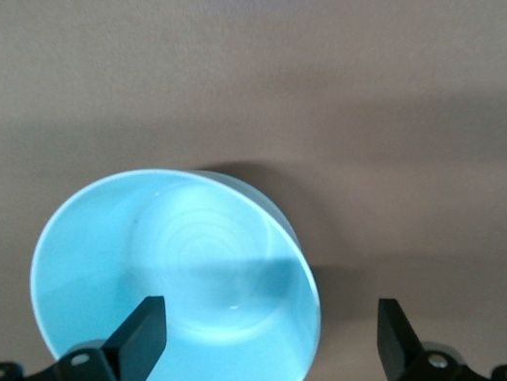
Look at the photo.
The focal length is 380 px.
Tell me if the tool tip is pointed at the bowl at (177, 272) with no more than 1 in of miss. No
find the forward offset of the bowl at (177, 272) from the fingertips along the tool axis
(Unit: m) 0.027 m
